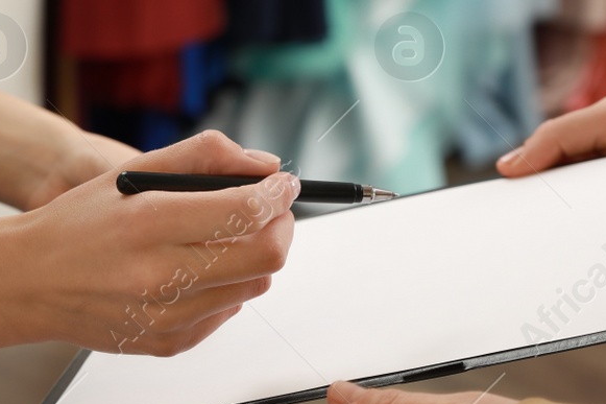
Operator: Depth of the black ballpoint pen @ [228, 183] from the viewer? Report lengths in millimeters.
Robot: 867
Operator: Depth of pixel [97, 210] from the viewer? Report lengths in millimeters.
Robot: 833
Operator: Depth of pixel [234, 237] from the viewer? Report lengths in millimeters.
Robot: 827
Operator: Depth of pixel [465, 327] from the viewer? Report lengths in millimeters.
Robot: 871
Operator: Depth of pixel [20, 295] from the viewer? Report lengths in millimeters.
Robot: 839
